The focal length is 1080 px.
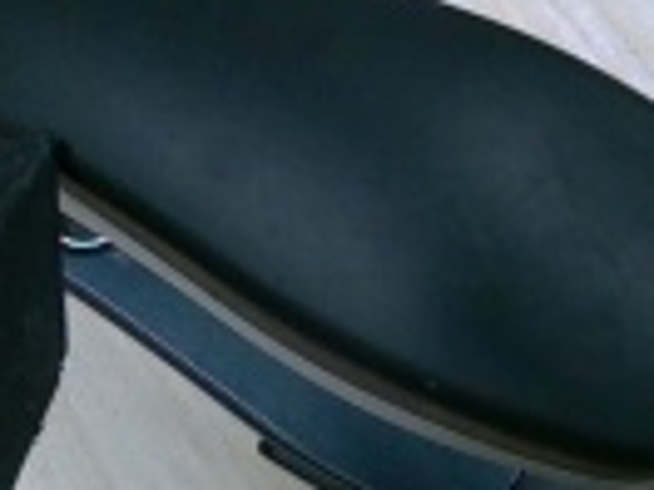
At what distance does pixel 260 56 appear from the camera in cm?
9.8

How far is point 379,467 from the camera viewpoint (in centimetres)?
17.8

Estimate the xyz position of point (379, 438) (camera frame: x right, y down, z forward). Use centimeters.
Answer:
(0.8, 3.1, 17.9)

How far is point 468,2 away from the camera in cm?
20.6

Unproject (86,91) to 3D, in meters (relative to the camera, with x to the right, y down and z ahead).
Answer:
(-0.024, -0.015, 0.105)

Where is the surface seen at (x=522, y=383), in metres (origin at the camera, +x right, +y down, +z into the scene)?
(0.015, 0.011, 0.086)

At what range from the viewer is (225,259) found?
0.094 m

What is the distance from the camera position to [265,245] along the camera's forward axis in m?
0.092

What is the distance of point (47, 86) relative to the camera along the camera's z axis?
10.7cm

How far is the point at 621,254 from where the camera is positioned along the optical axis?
0.288 feet

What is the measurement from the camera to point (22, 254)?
3.34 inches

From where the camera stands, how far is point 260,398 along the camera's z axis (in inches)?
7.27
